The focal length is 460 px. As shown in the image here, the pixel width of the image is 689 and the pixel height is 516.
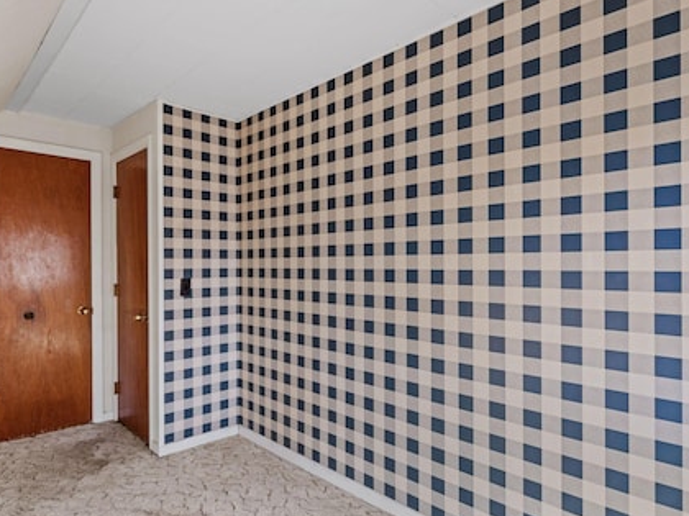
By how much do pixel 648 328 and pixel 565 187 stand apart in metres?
0.58

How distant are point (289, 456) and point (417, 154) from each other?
6.67 ft

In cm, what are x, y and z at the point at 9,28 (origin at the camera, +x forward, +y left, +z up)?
(181, 135, 92)

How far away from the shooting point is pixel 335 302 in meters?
2.69

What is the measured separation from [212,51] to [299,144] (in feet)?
2.55

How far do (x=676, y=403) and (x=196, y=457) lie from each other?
2639 millimetres

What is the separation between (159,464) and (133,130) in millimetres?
2349

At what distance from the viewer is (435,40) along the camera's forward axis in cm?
224

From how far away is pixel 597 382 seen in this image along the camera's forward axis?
1.75 m

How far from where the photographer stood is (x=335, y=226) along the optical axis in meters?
2.71

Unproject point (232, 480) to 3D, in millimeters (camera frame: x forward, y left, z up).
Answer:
(2677, 674, -1329)

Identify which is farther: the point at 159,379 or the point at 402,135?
the point at 159,379

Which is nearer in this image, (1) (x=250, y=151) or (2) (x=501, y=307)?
(2) (x=501, y=307)

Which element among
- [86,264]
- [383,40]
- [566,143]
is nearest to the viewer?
[566,143]

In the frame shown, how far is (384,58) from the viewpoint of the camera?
247 cm

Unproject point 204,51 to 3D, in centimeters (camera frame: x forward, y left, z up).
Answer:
(239, 73, 107)

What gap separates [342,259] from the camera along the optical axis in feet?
8.73

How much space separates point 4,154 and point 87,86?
99 centimetres

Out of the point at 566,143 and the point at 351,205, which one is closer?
the point at 566,143

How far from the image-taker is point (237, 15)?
2.07 meters

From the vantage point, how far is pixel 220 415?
129 inches

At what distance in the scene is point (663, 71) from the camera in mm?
1638

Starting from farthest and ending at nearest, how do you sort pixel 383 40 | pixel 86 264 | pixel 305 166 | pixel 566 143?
1. pixel 86 264
2. pixel 305 166
3. pixel 383 40
4. pixel 566 143
